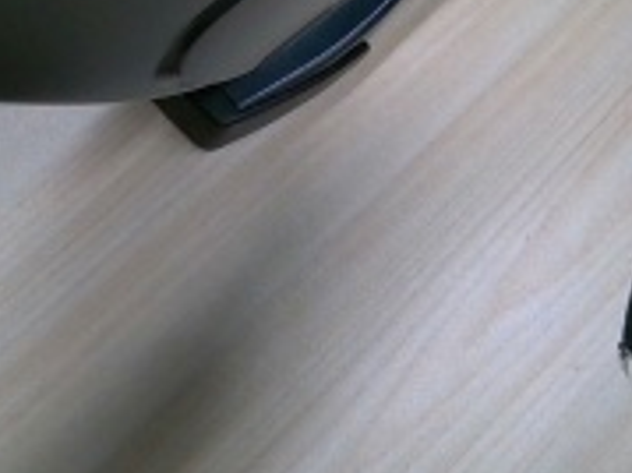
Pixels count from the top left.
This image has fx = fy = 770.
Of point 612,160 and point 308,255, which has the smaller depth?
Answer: point 308,255
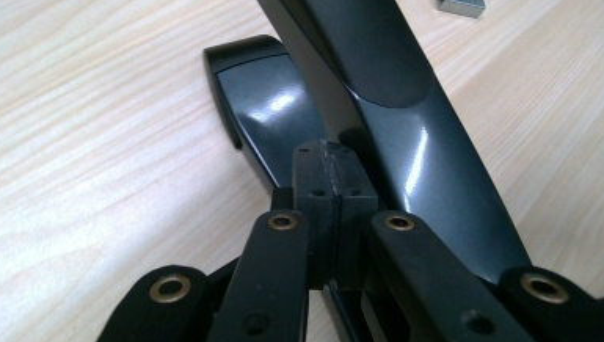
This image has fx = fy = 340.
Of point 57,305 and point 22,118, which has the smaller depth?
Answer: point 57,305
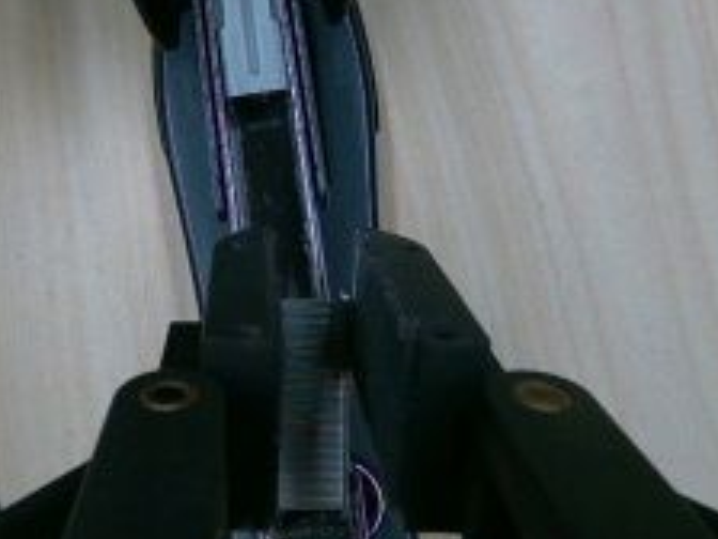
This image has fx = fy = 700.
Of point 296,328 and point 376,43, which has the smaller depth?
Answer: point 296,328
